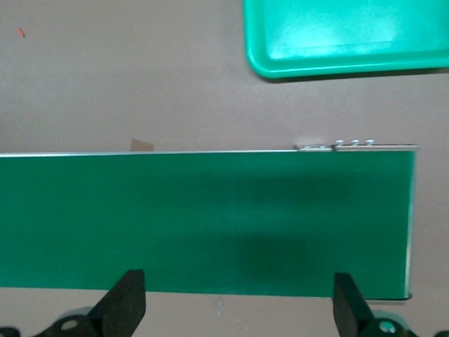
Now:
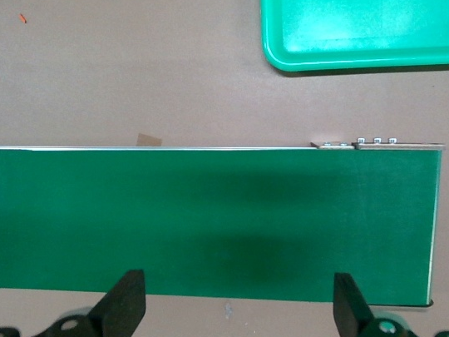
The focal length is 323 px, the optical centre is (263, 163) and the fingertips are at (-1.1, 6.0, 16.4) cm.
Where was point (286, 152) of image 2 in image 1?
[269, 155]
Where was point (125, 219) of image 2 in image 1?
[121, 220]
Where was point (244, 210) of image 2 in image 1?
[233, 211]
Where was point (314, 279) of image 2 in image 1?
[303, 275]
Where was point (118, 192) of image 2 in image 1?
[113, 195]
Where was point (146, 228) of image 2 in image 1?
[141, 229]
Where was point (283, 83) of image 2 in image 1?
[267, 89]
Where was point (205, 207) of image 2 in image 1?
[197, 208]
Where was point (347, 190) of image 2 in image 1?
[328, 190]
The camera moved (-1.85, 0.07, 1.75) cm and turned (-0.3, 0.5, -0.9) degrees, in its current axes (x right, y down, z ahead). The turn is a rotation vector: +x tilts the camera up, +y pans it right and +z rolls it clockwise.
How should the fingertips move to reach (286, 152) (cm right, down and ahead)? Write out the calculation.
In image 1: (269, 155)
Lens distortion: small
Corrected for the turn = (269, 155) rotated by (0.3, -0.5, 0.9) degrees = (266, 153)
Shift in x = 266 - 286 = -20 px
Pixels from centre = 266 - 263 = 3 px
Depth = (focal length * move right - pixels from centre * move ahead) / shift = (323 * (-1.85) - 3 * 1.75) / (-20) = (-597.55 - 5.25) / (-20) = -602.8 / (-20) = 30.1 cm
Right of the camera = (x - centre x) * depth / focal length = (286 - 263) * 30.1 / 323 = 2.1 cm
Down from the camera = (y - centre y) * depth / focal length = (152 - 163) * 30.1 / 323 = -1.0 cm
From the fingertips = (right, down, depth) - fingertips = (2.1, -1.0, 30.1) - (-1.1, 6.0, 16.4) = (3.2, -7.0, 13.7) cm
Would closing now pinch that exact spot? no
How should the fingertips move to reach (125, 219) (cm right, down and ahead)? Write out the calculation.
In image 1: (121, 220)
Lens distortion: small
Corrected for the turn = (121, 220) rotated by (0.3, -0.5, 0.9) degrees = (117, 216)
Shift in x = 117 - 125 = -8 px, too small to triangulate
Depth ~ 31.7 cm
Right of the camera ~ -13.7 cm
Down from the camera ~ 5.5 cm
From the fingertips = (right, down, depth) - fingertips = (-13.7, 5.5, 31.7) - (-1.1, 6.0, 16.4) = (-12.6, -0.5, 15.3) cm
Would closing now pinch that exact spot? no
